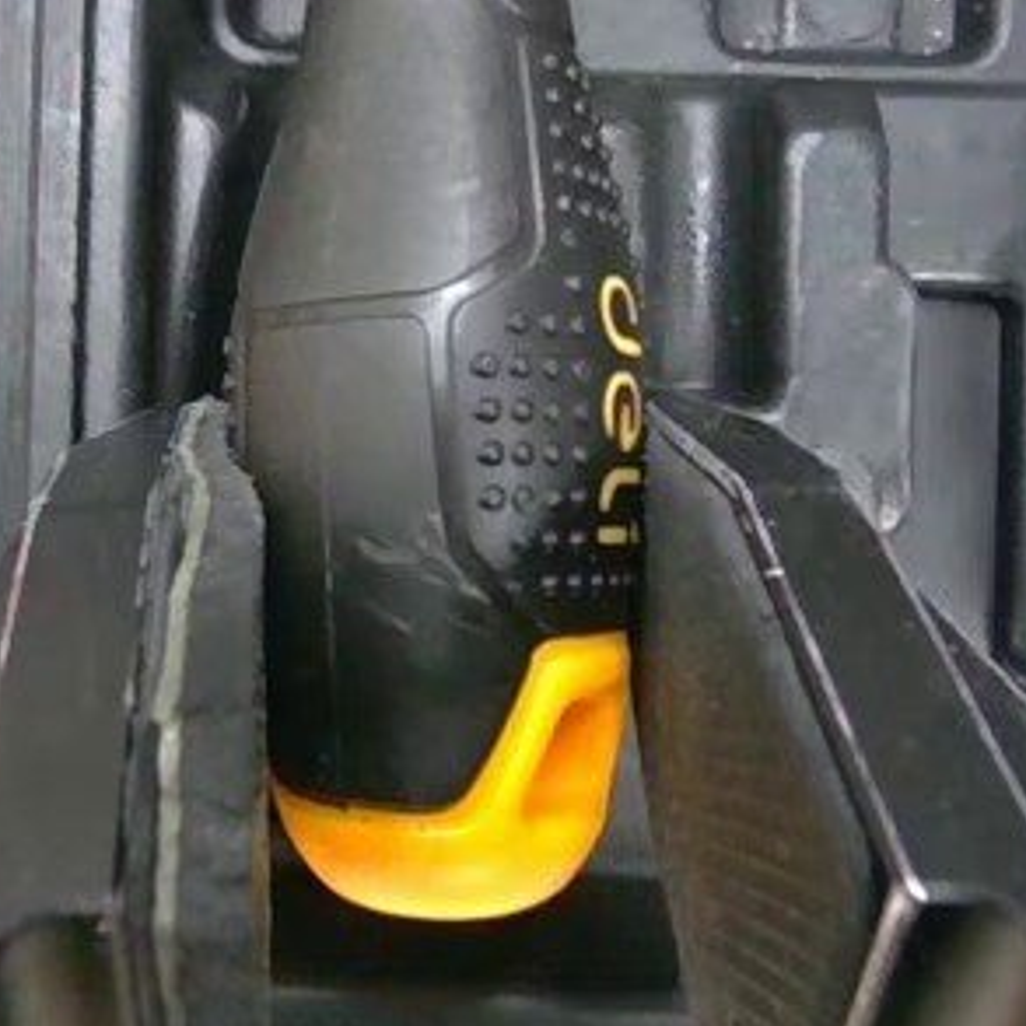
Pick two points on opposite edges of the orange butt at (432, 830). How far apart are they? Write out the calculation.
Physical size ~ 2.0 cm
Edges: (329, 887), (625, 727)
Size in pixels = sqrt((625 - 329)**2 + (887 - 727)**2) = 336 px
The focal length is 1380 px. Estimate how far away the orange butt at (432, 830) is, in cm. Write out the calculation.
Depth = focal length * physical size / size in pixels = 1380 * 2.0 / 336 = 8.2 cm
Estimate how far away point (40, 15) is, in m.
0.103
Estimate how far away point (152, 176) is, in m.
0.107
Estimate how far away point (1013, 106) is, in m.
0.118
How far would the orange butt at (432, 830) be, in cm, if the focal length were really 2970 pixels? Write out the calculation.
Depth = focal length * physical size / size in pixels = 2970 * 2.0 / 336 = 17.7 cm
